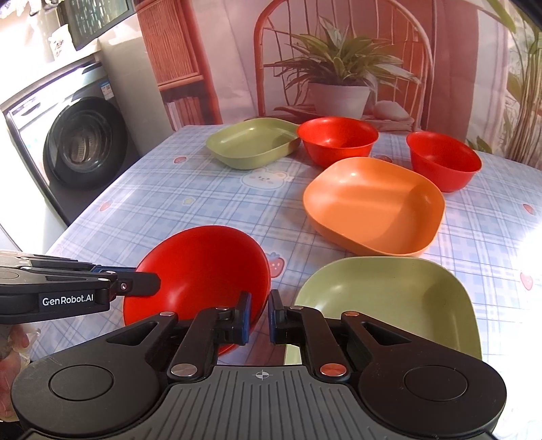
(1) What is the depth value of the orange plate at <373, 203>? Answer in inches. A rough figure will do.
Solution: 11
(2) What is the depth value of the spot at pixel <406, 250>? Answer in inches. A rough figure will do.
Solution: 9
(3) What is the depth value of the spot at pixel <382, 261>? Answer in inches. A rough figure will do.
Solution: 7
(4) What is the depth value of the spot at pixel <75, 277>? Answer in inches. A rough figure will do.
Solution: 4
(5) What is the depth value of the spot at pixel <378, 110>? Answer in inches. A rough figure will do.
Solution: 19
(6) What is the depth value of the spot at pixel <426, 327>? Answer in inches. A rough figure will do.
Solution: 6
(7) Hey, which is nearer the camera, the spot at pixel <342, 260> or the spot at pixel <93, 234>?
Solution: spot at pixel <342, 260>
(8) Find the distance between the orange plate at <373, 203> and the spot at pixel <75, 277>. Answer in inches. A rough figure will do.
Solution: 11
